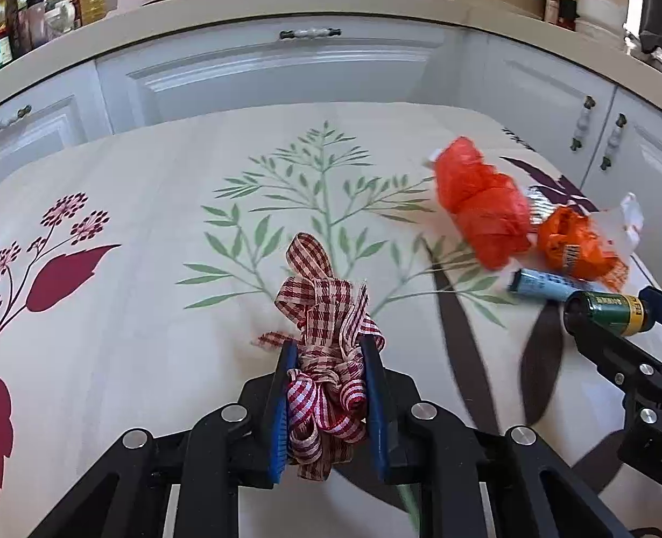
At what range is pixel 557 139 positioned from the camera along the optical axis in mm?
524

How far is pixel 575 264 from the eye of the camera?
15.8 cm

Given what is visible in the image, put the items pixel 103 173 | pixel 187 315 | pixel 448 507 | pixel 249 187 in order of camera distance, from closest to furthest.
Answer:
pixel 448 507
pixel 187 315
pixel 249 187
pixel 103 173

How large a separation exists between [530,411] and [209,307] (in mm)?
165

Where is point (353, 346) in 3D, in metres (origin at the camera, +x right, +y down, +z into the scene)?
(0.008, 0.027, 0.112)

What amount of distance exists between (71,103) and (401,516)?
2.214 ft

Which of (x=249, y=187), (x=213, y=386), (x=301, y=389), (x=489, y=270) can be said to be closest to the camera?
(x=301, y=389)

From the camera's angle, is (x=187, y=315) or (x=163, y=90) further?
(x=163, y=90)

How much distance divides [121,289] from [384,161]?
22.7cm

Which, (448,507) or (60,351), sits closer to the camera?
(448,507)

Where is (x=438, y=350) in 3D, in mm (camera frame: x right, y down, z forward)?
(50, 38, 146)

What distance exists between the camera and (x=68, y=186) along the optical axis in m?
0.267

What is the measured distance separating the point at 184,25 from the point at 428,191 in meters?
0.492

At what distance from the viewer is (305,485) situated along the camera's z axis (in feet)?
0.340

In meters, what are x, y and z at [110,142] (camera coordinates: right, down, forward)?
(-0.289, -0.166, 0.340)

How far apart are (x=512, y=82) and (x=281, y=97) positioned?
51.1cm

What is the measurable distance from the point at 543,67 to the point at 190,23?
672mm

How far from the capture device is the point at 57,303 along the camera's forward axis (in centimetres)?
15.8

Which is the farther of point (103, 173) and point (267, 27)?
point (267, 27)

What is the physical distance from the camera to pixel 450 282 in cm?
17.6

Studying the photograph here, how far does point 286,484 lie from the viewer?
0.103 m

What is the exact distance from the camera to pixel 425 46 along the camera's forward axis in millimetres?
606

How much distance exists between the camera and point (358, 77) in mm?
609
